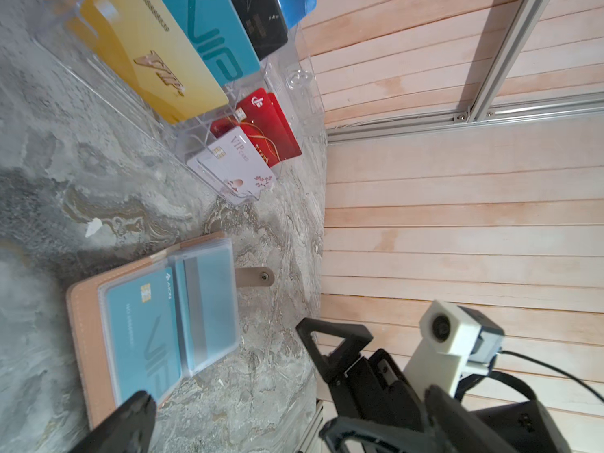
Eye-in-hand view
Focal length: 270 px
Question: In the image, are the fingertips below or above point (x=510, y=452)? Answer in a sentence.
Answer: In the image, the fingertips are above point (x=510, y=452).

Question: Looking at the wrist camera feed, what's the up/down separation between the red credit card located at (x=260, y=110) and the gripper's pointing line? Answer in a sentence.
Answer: The red credit card located at (x=260, y=110) is 7.9 centimeters up.

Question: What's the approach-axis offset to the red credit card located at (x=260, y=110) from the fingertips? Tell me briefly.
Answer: 19.4 centimeters along the approach axis.

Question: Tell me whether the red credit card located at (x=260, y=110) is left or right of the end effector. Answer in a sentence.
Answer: For the red credit card located at (x=260, y=110), it's left.

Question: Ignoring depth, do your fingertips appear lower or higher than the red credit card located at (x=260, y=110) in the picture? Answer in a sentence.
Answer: In the picture, the fingertips appear lower than the red credit card located at (x=260, y=110).

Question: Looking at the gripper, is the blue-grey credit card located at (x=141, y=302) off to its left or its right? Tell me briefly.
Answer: Easy: left.

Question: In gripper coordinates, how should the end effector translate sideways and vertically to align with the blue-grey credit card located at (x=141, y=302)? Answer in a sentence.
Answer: To line the gripper up with the blue-grey credit card located at (x=141, y=302) in its own frame, it should move 9.3 centimeters left and 2.3 centimeters down.

